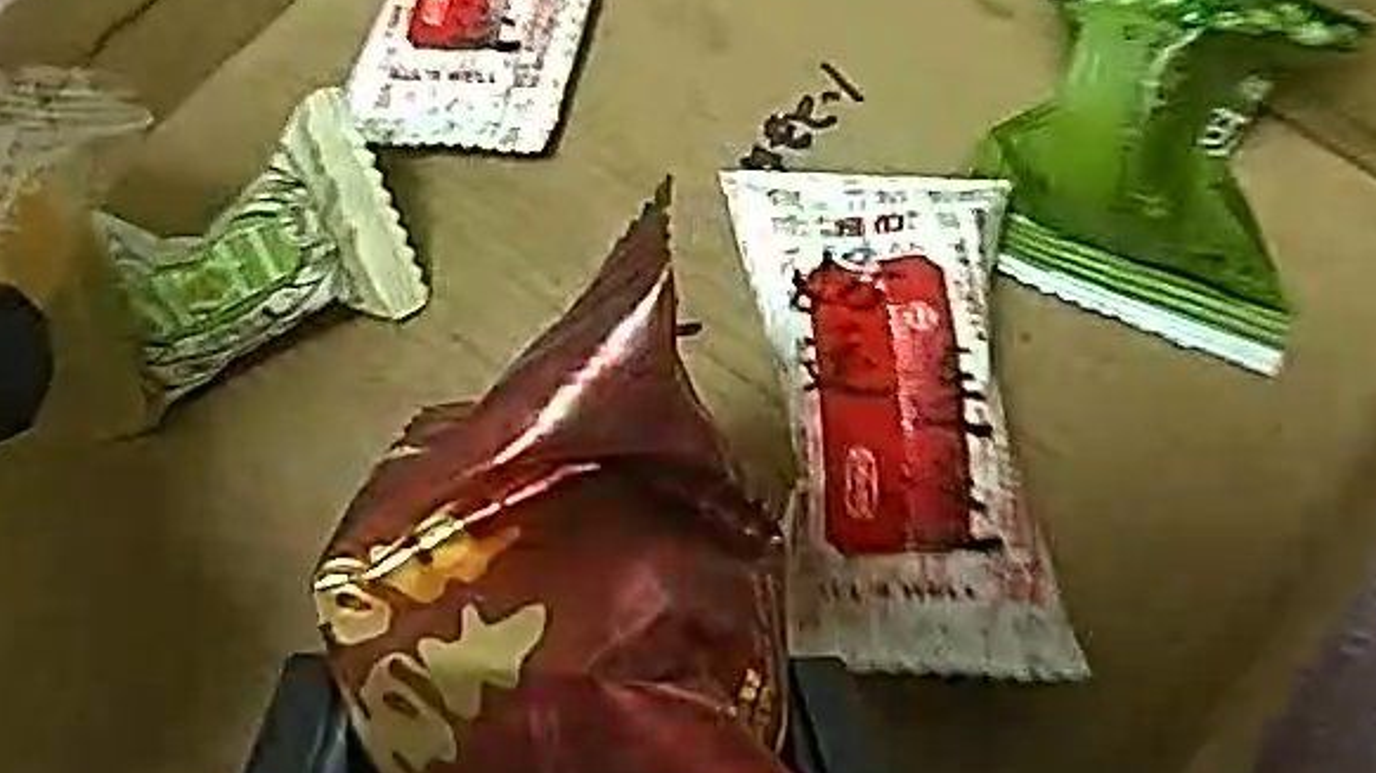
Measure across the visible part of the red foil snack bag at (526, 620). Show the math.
True span ≈ 3.3 cm
Opposite edges: (332, 665), (781, 561)
Span in the image = √((781 - 332)² + (665 - 561)²) = 461 px
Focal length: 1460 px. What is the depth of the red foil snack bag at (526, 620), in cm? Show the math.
Depth = focal length · true span / span in the image = 1460 · 3.3 / 461 = 10.5 cm
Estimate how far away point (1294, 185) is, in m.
0.19
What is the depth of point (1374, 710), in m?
0.15
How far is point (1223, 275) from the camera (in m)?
0.17
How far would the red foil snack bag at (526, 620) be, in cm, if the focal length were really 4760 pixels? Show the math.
Depth = focal length · true span / span in the image = 4760 · 3.3 / 461 = 34.1 cm
